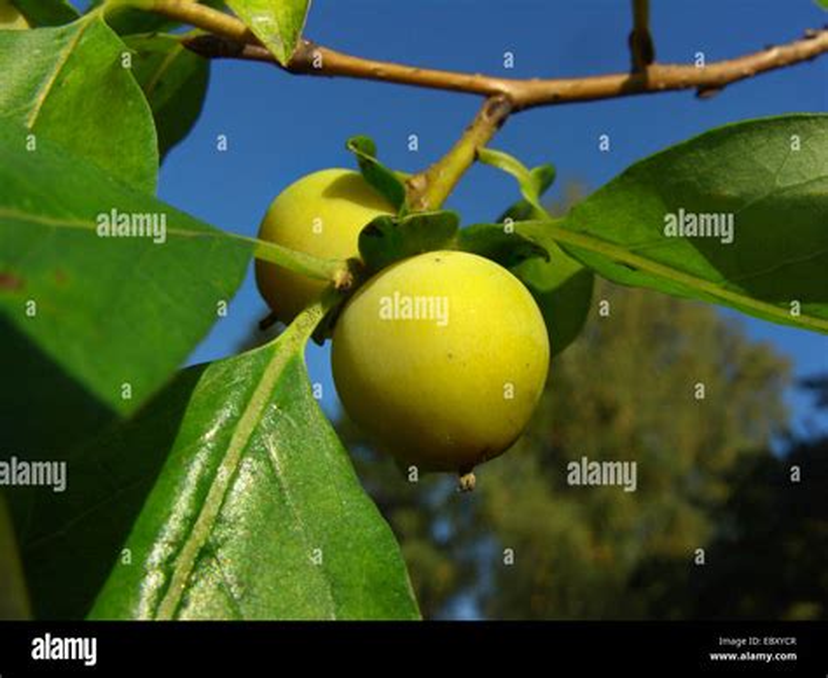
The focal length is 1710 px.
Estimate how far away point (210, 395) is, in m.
0.26
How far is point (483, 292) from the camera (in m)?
0.26
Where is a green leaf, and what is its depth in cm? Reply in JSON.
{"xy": [259, 509], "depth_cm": 25.0}
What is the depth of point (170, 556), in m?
0.24
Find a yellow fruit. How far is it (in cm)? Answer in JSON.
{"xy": [441, 359], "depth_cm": 25.9}
